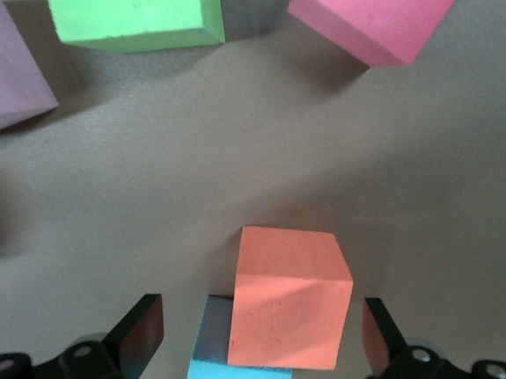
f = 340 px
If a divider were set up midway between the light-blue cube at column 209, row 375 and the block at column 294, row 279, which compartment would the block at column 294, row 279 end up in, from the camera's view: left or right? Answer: right
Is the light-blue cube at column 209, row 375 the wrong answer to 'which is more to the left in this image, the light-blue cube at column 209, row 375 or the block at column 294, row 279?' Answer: no
